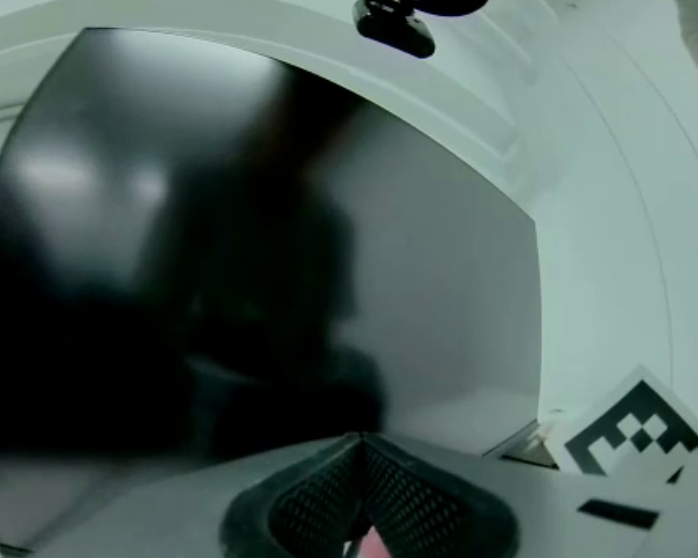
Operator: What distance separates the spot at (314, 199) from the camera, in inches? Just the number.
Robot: 6.3
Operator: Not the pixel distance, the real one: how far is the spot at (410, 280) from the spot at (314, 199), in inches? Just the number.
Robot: 3.8
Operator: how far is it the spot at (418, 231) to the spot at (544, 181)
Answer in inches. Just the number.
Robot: 47.6
